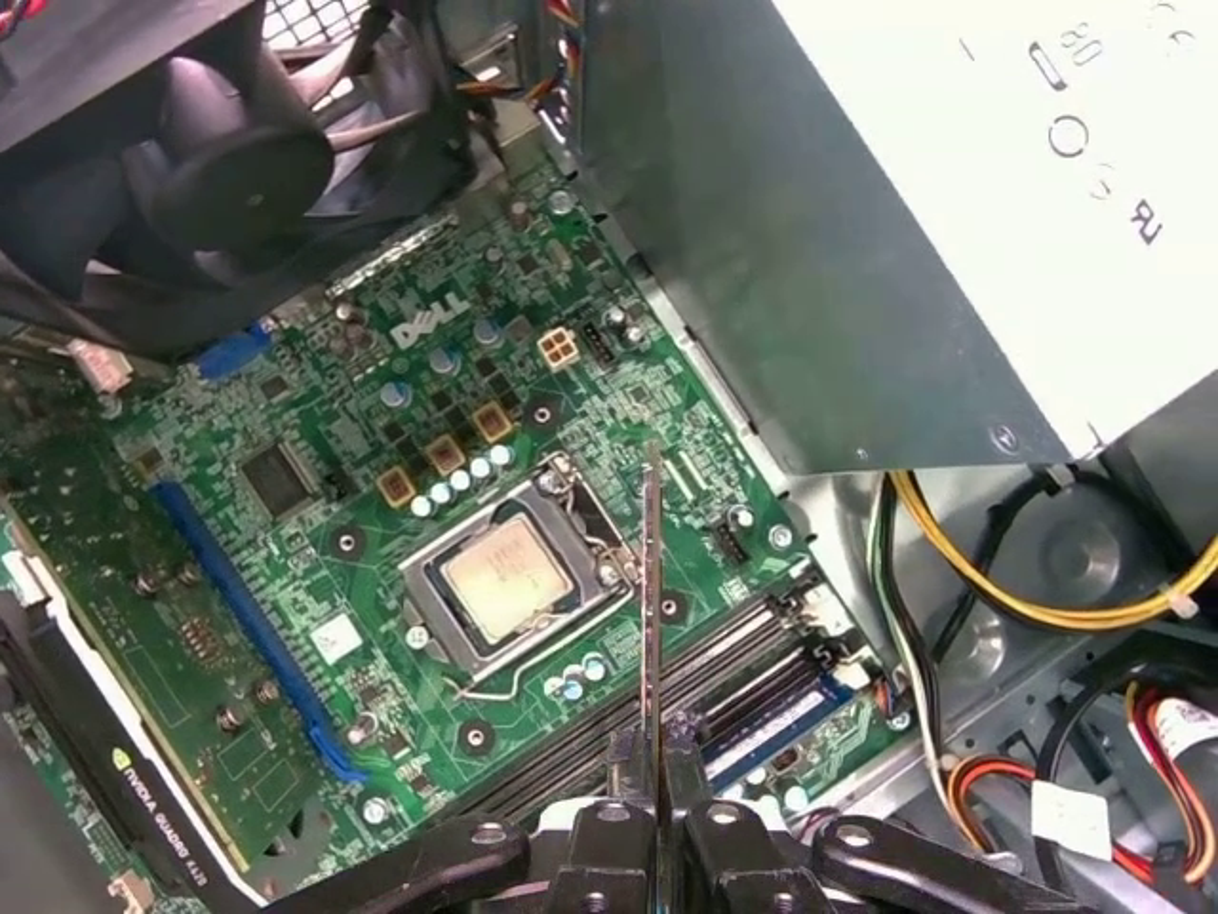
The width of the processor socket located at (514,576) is 1.8 inches.
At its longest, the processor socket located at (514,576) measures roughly 2.6 inches.
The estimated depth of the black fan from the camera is 5.4 inches.
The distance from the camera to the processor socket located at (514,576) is 9.4 inches.
